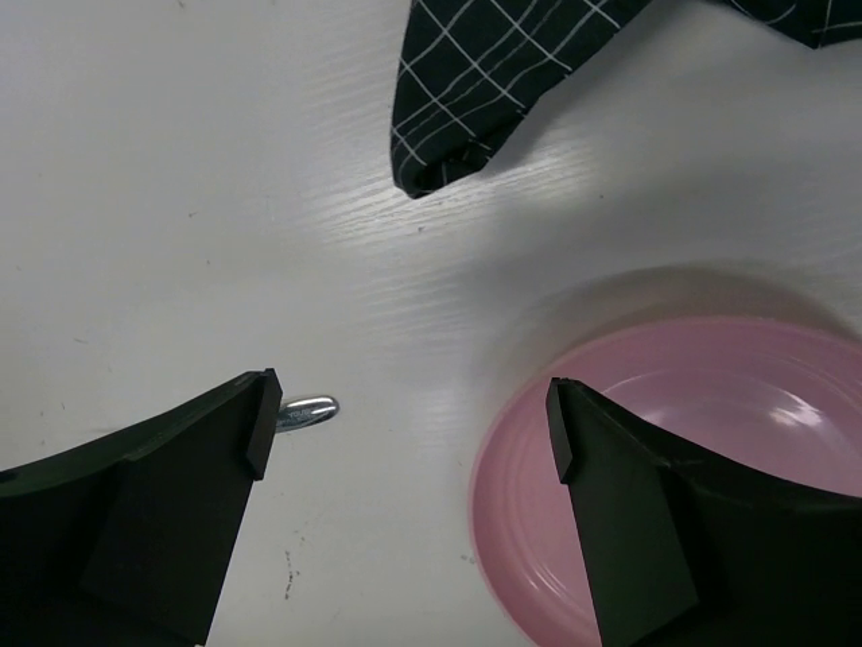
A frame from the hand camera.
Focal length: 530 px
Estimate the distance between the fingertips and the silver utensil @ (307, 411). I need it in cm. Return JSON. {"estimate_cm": 15.6}
